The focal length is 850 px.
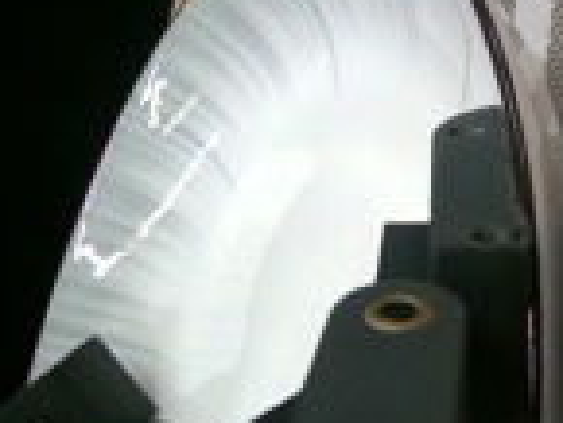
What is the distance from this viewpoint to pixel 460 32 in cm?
16.4

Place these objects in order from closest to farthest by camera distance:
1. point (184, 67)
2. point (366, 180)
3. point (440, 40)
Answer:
point (440, 40)
point (366, 180)
point (184, 67)

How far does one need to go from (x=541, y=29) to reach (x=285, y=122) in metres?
0.070

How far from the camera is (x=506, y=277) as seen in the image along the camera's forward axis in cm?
7.4

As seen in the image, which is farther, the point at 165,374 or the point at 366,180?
the point at 165,374

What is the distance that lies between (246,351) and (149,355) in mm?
27

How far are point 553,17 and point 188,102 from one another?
9.7 centimetres

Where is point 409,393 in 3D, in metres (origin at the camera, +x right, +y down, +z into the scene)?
(0.009, 0.013, 0.063)

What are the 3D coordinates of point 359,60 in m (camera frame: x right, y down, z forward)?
(0.017, -0.034, 0.190)

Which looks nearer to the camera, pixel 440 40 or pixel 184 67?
pixel 440 40

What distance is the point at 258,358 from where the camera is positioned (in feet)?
0.676

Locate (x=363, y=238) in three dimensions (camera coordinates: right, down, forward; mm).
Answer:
(18, 6, 188)

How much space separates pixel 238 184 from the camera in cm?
21.8

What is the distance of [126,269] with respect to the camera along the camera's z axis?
23.1cm

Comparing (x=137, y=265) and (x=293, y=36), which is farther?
(x=137, y=265)

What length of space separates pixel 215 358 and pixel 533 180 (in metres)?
0.142

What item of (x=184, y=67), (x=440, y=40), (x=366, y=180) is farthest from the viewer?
(x=184, y=67)

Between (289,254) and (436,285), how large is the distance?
131 mm

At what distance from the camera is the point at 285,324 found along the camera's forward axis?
202mm

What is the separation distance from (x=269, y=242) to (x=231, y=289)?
16 millimetres

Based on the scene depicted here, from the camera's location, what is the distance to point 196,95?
217mm

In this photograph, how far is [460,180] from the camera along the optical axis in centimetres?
8.6

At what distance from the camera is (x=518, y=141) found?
0.089m
